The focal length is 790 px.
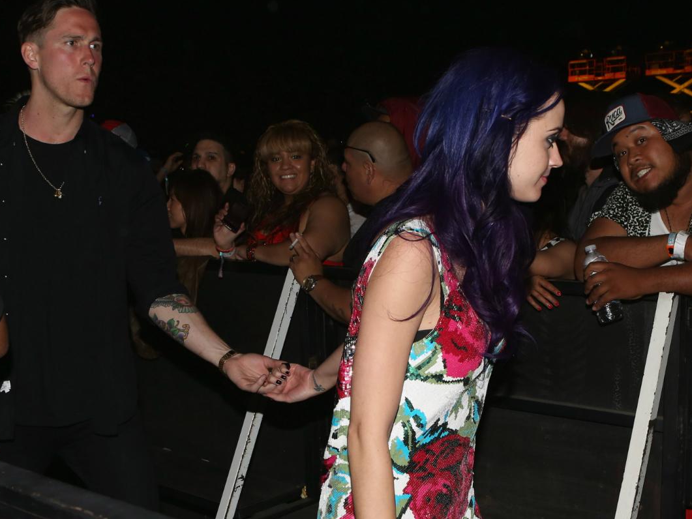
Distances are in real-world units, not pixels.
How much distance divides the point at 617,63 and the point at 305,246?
126ft

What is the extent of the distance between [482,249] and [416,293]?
254 millimetres

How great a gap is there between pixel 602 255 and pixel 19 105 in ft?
9.19

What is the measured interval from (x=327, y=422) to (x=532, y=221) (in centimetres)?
181

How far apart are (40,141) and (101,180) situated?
278 millimetres

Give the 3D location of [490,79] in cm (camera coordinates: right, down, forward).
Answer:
(33, -41, 178)

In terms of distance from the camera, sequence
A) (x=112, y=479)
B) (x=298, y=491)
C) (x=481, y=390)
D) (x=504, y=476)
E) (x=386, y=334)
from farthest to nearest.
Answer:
1. (x=298, y=491)
2. (x=504, y=476)
3. (x=112, y=479)
4. (x=481, y=390)
5. (x=386, y=334)

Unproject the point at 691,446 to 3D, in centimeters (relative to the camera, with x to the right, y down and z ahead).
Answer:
(155, 84, 353)

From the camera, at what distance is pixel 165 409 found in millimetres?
5297

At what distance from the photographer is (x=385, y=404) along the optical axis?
164 centimetres

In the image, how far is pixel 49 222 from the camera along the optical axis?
3.03 m

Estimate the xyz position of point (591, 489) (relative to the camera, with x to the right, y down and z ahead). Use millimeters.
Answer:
(1167, 1094, 3750)

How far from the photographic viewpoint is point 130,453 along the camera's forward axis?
3118mm

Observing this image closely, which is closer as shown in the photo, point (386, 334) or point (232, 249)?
point (386, 334)

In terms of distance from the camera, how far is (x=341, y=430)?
73.7 inches

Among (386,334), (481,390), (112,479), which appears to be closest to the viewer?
(386,334)

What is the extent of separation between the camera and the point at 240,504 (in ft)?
15.3

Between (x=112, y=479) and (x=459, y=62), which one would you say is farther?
(x=112, y=479)

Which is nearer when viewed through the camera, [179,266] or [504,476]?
[504,476]

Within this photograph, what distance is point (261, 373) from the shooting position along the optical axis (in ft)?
9.10

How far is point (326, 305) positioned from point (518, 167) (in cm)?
259

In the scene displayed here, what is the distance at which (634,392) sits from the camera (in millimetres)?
3651

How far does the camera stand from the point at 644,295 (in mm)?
3620
